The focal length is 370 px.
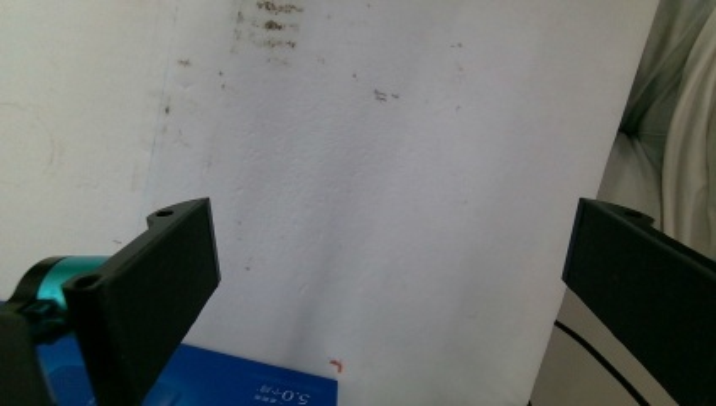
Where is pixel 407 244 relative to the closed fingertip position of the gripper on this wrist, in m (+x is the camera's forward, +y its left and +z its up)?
(0.137, -0.024, -0.021)

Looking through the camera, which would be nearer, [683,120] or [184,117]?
[184,117]

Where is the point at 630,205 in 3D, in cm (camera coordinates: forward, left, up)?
(36.9, -27.6, -0.2)

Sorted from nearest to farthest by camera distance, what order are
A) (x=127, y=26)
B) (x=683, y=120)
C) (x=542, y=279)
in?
(x=127, y=26), (x=542, y=279), (x=683, y=120)

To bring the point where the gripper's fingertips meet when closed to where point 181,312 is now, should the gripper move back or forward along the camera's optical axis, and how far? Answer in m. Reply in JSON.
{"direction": "back", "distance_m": 0.033}

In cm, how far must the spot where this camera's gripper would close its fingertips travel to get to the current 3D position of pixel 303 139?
14.3

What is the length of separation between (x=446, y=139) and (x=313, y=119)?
8.9 cm

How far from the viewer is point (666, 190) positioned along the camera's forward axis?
0.358m

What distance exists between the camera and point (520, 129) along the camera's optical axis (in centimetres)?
24.5

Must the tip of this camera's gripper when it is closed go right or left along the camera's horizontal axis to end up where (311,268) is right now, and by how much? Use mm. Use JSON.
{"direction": "left", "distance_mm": 41}

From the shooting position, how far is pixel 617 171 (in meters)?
0.383

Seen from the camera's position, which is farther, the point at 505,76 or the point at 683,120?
the point at 683,120

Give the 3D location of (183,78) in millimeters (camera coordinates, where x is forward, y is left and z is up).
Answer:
(233, 112, 79)

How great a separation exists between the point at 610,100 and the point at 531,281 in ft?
0.439

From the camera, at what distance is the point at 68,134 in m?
0.234

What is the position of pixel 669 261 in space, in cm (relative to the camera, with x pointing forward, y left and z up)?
(6.9, -5.9, -1.1)

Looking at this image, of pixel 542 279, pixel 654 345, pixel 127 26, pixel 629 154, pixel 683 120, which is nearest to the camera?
pixel 654 345

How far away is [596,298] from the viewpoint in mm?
88

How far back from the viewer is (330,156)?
0.794ft

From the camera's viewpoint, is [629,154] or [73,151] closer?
[73,151]

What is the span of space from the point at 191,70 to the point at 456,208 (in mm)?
195

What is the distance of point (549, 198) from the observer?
0.824 ft

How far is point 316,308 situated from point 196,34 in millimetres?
195

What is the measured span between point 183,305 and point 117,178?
201 mm

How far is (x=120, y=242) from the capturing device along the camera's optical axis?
0.799 ft

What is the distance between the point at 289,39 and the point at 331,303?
17.6cm

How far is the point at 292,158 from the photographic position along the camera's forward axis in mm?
241
